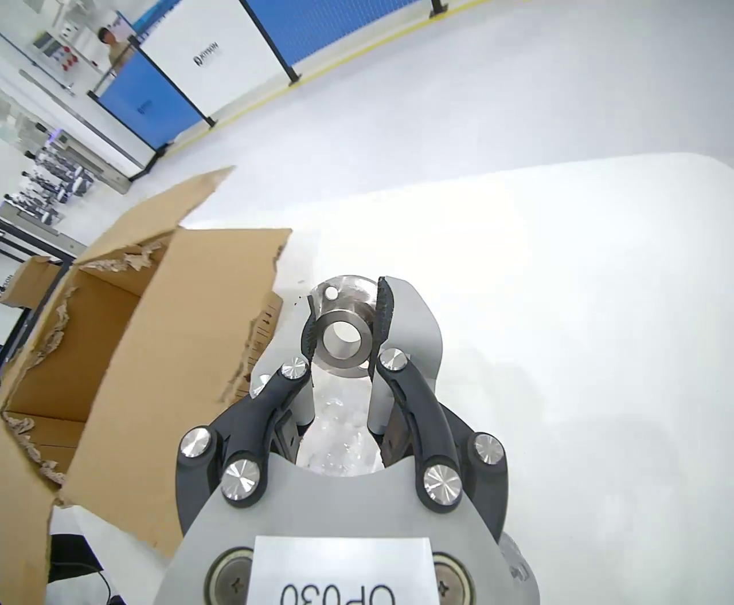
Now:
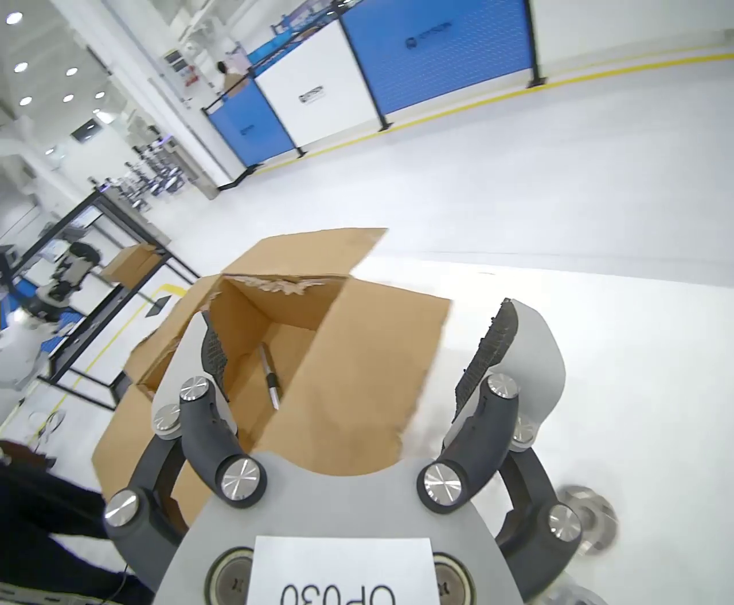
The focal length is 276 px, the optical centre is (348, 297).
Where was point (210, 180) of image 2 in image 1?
[117, 172]
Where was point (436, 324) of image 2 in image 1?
[271, 261]
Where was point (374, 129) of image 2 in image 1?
[283, 84]
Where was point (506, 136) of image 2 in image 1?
[420, 70]
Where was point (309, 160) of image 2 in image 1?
[221, 129]
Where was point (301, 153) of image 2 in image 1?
[212, 124]
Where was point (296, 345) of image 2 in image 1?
hidden
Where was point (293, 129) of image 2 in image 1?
[196, 97]
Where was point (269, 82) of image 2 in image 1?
[156, 48]
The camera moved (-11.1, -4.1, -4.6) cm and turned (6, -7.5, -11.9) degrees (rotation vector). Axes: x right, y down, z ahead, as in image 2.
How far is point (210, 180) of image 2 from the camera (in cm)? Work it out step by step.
Same point in image 1: (117, 172)
Lens distortion: small
Corrected for the turn = (117, 172) rotated by (-6, 7.5, 11.9) degrees = (204, 179)
Parallax in x = 204 - 210 = -6 px, too small to triangulate
Estimated depth: about 430.4 cm
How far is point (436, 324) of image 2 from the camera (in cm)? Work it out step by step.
Same point in image 1: (271, 261)
Lens distortion: small
Corrected for the turn = (271, 261) rotated by (-6, 7.5, 11.9) degrees = (315, 280)
Parallax in x = 315 - 436 = -121 px
Pixels from centre = 315 - 348 = -33 px
Depth = (focal length * move right - pixels from centre * move ahead) / parallax = (276 * (-11.1) - (-33) * (-4.6)) / (-121) = (-3063.6 - 151.8) / (-121) = -3215.4 / (-121) = 26.6 cm
